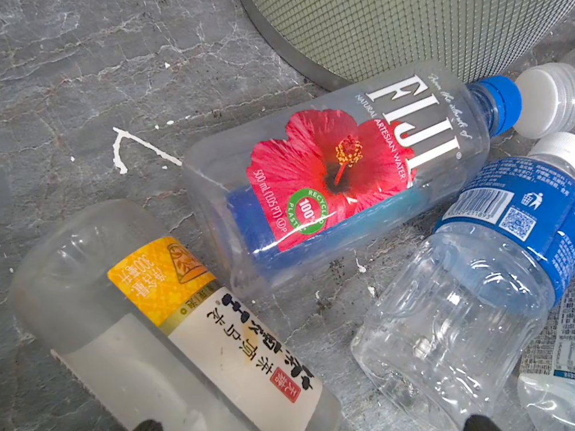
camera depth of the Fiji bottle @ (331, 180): 14.8 cm
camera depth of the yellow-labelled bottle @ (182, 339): 13.3 cm
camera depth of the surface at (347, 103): 16.2 cm
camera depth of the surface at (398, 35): 19.5 cm
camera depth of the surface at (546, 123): 21.8 cm
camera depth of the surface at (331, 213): 14.8 cm
